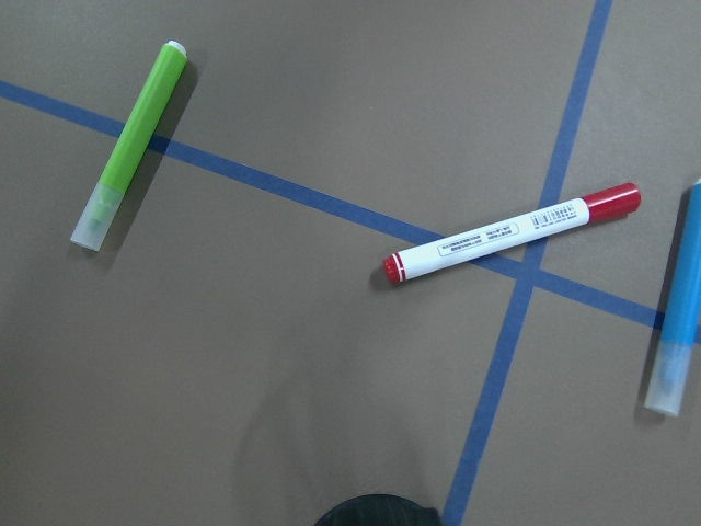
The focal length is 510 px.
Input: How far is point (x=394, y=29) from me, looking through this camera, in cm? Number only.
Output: 31.8
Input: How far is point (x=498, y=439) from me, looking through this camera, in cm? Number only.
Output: 26.0
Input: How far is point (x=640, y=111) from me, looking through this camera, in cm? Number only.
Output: 30.3
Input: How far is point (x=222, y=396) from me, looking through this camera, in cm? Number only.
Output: 26.6
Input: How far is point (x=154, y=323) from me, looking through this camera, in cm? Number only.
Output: 27.5
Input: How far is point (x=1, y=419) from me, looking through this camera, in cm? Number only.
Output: 26.4
